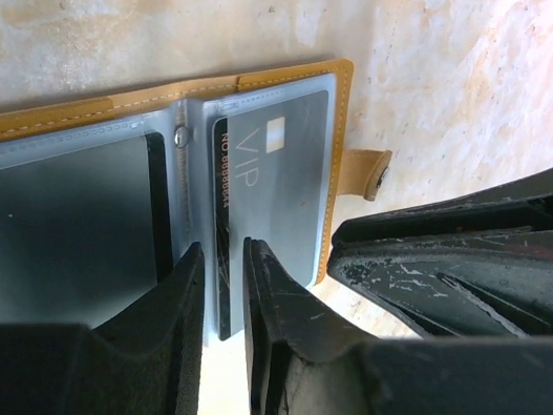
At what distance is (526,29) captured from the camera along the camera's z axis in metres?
0.320

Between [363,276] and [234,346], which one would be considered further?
[234,346]

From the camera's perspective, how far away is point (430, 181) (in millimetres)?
291

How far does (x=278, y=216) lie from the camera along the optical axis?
0.167 m

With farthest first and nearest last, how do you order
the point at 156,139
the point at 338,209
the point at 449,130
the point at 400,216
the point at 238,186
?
the point at 449,130
the point at 338,209
the point at 400,216
the point at 238,186
the point at 156,139

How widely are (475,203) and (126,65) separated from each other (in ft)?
0.398

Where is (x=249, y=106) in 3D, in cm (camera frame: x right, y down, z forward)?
(-0.8, -3.0, 13.6)

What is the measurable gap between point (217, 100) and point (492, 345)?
106 millimetres

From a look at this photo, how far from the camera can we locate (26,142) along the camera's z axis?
3.79 inches

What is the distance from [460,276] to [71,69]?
0.131 meters

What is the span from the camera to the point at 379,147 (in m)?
0.229

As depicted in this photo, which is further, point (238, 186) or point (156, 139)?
point (238, 186)

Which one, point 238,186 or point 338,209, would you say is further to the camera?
point 338,209

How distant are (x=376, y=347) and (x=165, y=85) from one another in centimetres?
10.4

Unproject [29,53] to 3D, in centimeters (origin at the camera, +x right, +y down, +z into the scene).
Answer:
(-5.6, -3.5, 9.7)

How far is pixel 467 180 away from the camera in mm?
338

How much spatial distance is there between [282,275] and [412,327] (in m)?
0.068

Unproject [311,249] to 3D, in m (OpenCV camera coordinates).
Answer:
(0.014, 0.017, 0.193)

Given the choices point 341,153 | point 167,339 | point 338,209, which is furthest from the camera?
point 338,209

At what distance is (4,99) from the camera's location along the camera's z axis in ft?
0.317

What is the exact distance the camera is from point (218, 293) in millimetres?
156

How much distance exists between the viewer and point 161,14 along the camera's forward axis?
4.64 inches

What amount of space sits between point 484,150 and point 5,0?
0.325 metres
